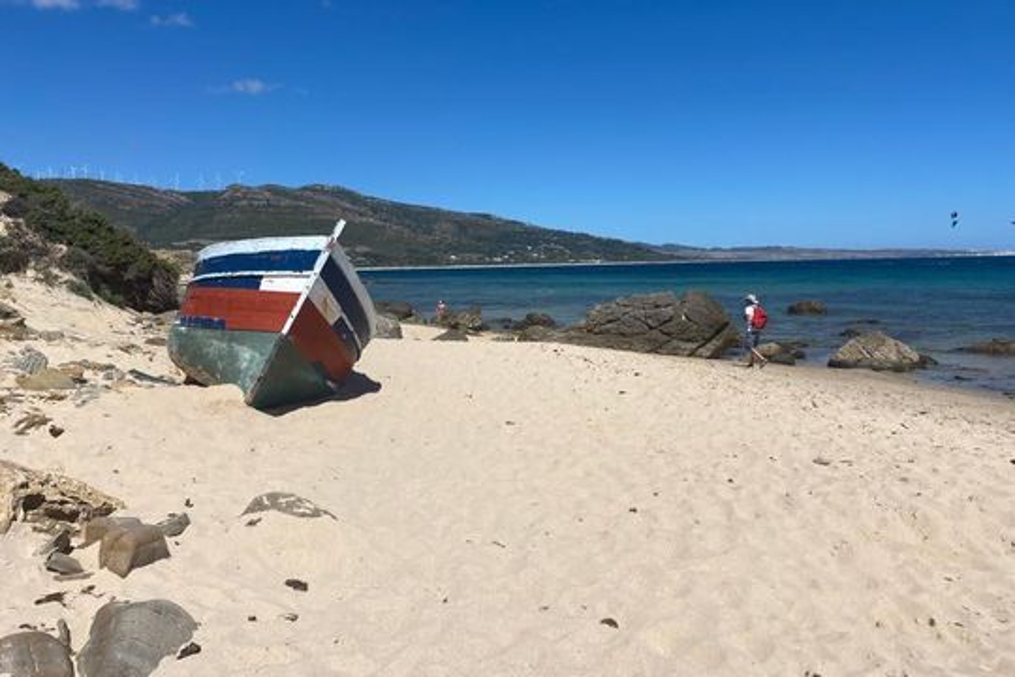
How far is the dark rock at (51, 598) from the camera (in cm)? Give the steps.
Endpoints: (34, 600), (64, 599)
Physical span ~ 17.5 cm
Apparent span = sqrt((64 - 34)**2 + (600 - 599)**2) = 30 px
Focal length ~ 820 px
Distance from the camera = focal length * physical span / apparent span = 820 * 17.5 / 30 = 478.3 cm
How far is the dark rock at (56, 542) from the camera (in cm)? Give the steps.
Endpoints: (37, 551), (71, 550)
Physical span ~ 21.8 cm
Apparent span = sqrt((71 - 37)**2 + (551 - 550)**2) = 34 px
Distance from the camera = focal length * physical span / apparent span = 820 * 21.8 / 34 = 525.8 cm
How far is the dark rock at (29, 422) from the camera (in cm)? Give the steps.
Endpoints: (13, 432), (49, 418)
Physical span ~ 37.9 cm
Apparent span = sqrt((49 - 13)**2 + (432 - 418)**2) = 39 px
Distance from the camera = focal length * physical span / apparent span = 820 * 37.9 / 39 = 796.9 cm
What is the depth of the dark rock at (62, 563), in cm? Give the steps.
Endpoints: (46, 559), (84, 572)
Physical span ~ 25.1 cm
Apparent span = sqrt((84 - 46)**2 + (572 - 559)**2) = 40 px
Distance from the camera = focal length * physical span / apparent span = 820 * 25.1 / 40 = 514.5 cm
